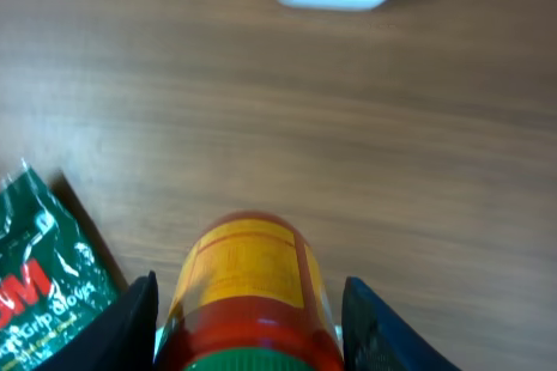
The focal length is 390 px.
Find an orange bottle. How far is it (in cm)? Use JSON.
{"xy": [250, 318], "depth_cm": 7.8}
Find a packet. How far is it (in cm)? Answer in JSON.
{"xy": [8, 281], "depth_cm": 30.1}
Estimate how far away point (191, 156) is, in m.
0.325
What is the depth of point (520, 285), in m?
0.298
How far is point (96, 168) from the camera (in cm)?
32.7
